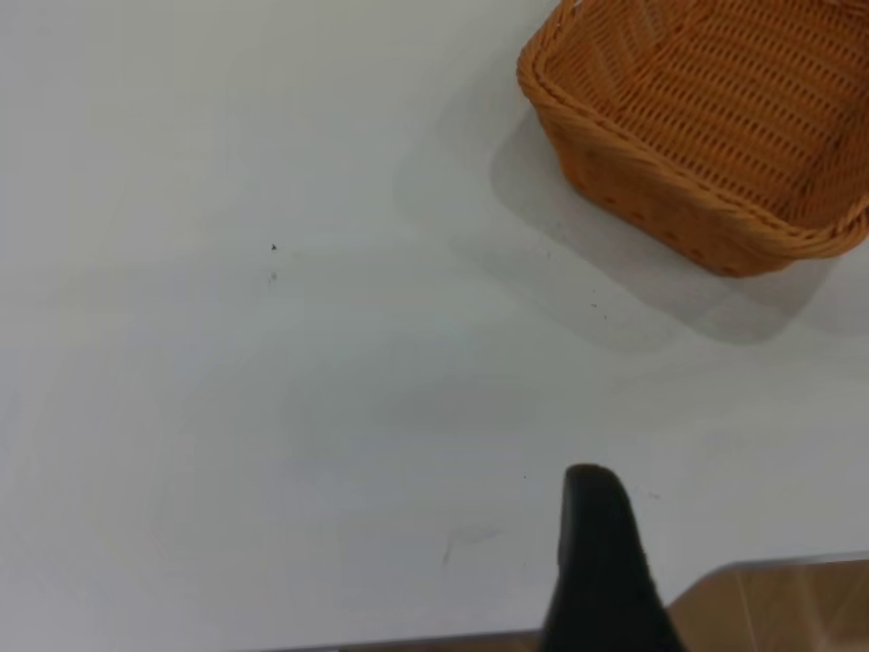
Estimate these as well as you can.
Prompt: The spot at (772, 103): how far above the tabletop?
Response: 1.7 cm

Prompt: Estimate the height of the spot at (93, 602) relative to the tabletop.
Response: 0.0 cm

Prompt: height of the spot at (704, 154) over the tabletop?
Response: 1.6 cm

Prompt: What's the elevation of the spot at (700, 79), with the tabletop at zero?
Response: 1.7 cm

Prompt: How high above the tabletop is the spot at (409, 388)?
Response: 0.0 cm

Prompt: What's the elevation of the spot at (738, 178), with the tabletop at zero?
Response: 1.6 cm

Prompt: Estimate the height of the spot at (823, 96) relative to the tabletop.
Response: 1.7 cm

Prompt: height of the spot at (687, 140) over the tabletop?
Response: 1.6 cm

